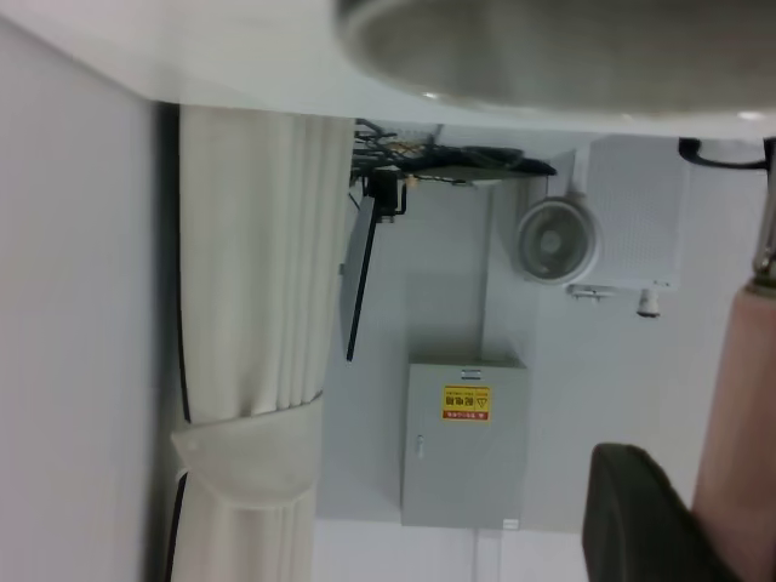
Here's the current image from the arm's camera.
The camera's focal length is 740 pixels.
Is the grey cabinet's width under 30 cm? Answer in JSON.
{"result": false}
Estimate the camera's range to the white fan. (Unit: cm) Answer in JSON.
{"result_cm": 280}
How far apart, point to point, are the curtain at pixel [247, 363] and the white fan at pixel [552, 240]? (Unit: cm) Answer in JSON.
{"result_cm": 215}
